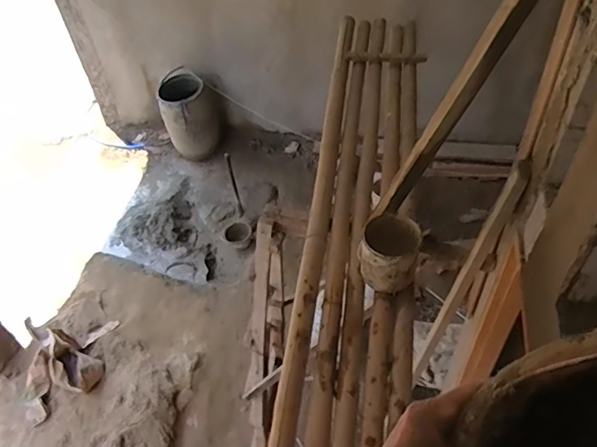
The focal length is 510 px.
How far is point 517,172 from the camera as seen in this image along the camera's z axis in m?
1.559

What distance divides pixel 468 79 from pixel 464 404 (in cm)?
113.0

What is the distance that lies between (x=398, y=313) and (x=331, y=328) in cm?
22.6

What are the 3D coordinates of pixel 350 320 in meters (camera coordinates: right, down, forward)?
(0.163, 0.307, 1.607)

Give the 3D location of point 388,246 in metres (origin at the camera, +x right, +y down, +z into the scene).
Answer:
(0.277, 0.071, 1.566)

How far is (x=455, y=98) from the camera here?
1341 mm

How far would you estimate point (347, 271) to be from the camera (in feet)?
5.675

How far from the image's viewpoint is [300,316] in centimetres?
160.5

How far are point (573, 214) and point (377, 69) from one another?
179.2 centimetres

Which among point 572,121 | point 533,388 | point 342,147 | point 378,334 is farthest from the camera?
point 342,147

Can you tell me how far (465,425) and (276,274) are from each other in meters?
2.188

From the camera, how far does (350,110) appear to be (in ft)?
8.183

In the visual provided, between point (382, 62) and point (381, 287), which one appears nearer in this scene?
point (381, 287)

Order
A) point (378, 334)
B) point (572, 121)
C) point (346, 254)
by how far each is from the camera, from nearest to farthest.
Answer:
point (572, 121) → point (378, 334) → point (346, 254)

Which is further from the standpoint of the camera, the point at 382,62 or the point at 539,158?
the point at 382,62

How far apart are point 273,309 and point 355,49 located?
151.5cm

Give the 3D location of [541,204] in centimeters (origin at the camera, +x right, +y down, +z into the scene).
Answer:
(69.1, -5.4, 144.7)

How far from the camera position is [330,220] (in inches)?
75.70

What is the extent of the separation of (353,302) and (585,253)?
74.9 cm

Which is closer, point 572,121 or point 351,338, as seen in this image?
point 572,121

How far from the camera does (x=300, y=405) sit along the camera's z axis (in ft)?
4.848

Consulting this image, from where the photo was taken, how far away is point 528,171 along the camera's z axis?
1533 mm

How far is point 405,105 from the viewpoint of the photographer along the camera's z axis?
239.2cm
